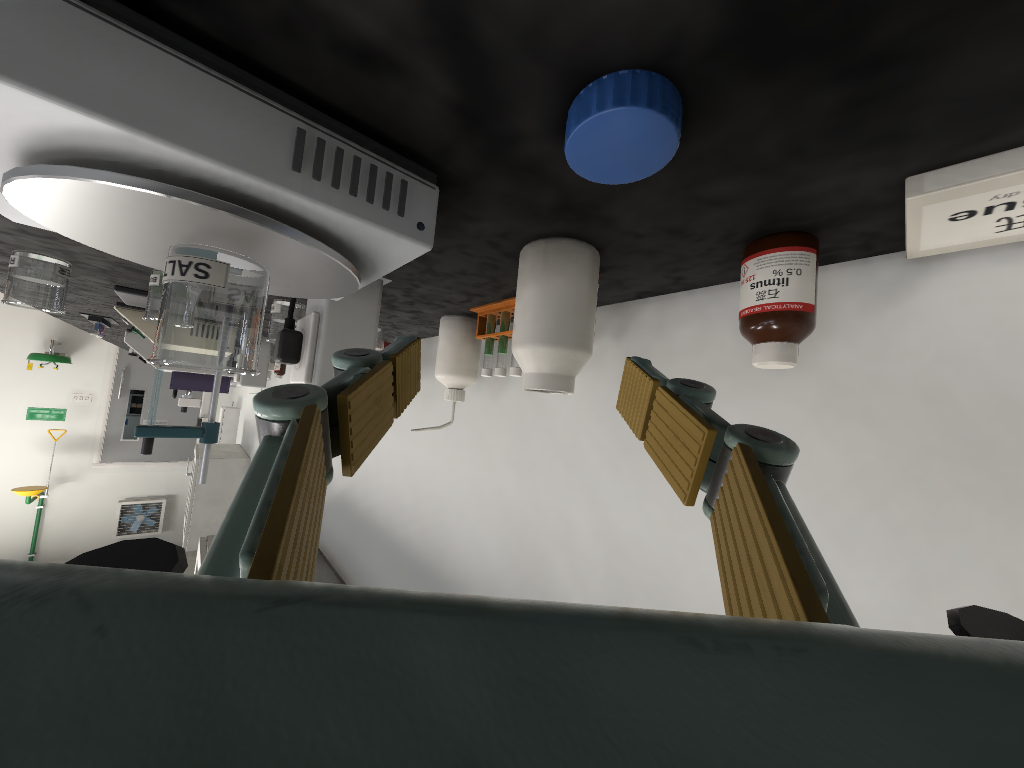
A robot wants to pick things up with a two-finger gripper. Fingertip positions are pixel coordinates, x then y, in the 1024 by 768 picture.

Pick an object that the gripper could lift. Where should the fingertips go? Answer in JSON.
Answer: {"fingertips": [[546, 131], [704, 117]]}

